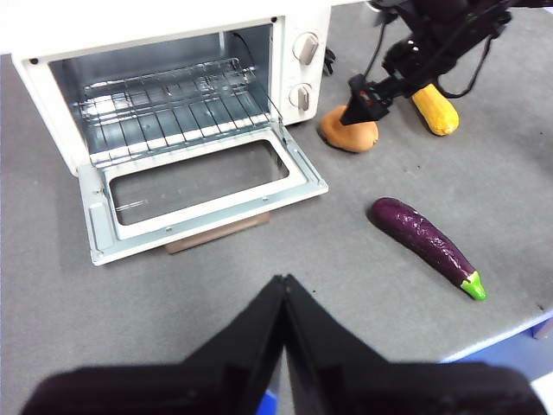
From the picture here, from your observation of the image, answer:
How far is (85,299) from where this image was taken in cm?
44.7

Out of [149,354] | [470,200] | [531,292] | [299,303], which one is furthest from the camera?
[470,200]

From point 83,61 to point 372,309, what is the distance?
546 millimetres

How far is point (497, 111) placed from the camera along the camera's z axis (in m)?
0.700

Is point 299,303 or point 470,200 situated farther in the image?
point 470,200

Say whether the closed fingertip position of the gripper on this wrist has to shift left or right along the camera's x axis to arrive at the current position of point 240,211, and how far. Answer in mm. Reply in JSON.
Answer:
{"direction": "left", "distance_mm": 52}

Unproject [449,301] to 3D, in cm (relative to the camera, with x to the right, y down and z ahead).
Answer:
(19.7, 11.0, 46.6)

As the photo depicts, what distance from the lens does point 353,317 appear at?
17.61 inches

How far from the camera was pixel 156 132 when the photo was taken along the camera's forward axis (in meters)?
0.566

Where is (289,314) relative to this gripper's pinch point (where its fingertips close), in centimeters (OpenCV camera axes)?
(0.1, -0.2, -2.0)

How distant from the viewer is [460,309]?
459 mm

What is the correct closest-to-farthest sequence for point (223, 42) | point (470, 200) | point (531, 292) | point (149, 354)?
point (149, 354) < point (531, 292) < point (470, 200) < point (223, 42)

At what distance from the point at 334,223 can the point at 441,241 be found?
0.443 feet

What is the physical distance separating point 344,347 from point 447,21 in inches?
17.28

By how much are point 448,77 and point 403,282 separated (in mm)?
477

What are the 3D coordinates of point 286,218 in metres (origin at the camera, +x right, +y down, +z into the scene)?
(0.005, 0.014, 0.532)

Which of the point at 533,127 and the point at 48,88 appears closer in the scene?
the point at 48,88

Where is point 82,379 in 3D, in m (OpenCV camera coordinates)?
(-0.028, 0.024, 0.055)

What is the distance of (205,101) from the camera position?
616 millimetres

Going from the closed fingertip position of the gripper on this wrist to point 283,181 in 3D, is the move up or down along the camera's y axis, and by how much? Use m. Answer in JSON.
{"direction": "up", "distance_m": 0.065}

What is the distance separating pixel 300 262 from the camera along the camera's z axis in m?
0.490

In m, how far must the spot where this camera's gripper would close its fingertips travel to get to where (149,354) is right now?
0.345

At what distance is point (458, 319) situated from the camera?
0.452 meters

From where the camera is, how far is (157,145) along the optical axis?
542 mm

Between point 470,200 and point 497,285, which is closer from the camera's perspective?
point 497,285

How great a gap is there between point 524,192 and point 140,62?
0.621 m

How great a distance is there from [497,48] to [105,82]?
77.6cm
